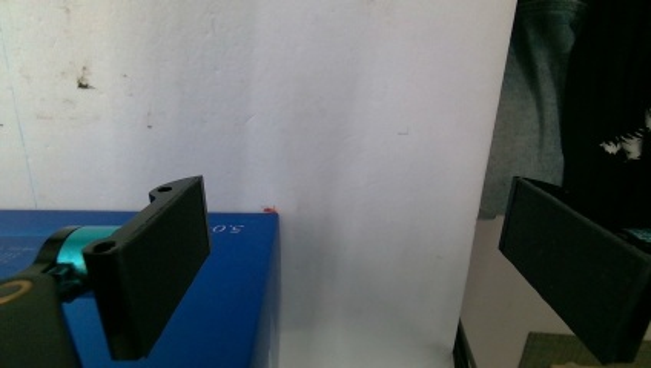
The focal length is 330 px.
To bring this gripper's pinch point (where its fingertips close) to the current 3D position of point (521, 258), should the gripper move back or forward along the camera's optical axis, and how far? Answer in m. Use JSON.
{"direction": "back", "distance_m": 0.020}

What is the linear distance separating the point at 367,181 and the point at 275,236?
0.071 meters

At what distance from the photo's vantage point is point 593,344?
7.1 cm

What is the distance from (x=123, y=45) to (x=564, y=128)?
36.7cm

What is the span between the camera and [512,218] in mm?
98

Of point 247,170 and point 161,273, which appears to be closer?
point 161,273

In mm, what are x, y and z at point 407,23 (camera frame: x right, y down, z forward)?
(49, -96, 199)

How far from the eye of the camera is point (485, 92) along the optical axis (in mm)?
213

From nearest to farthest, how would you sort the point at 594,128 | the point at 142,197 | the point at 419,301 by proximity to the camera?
the point at 142,197, the point at 419,301, the point at 594,128

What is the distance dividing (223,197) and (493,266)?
3.217 ft

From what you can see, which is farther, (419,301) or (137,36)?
(419,301)

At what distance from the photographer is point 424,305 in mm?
253

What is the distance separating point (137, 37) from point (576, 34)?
0.356 meters

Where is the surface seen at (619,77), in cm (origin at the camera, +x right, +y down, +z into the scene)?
(25.0, -9.1, 28.2)

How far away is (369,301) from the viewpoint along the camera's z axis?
0.249m

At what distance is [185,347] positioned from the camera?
11.4 centimetres

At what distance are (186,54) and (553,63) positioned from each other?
326 millimetres

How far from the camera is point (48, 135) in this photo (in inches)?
7.97

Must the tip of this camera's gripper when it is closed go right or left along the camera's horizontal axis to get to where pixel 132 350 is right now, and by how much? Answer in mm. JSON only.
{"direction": "left", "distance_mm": 49}

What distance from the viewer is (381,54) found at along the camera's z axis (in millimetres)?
203

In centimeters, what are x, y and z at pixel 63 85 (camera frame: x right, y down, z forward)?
(-15.5, -5.9, 19.5)

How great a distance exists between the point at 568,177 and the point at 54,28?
42.6cm

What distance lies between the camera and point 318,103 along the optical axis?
20.8 cm

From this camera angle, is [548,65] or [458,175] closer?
[458,175]

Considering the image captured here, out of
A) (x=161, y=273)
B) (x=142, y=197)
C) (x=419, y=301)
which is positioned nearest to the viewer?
(x=161, y=273)

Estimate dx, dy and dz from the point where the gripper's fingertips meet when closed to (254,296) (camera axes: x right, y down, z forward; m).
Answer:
(-0.040, 0.040, 0.027)

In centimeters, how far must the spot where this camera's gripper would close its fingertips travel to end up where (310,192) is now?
11.1
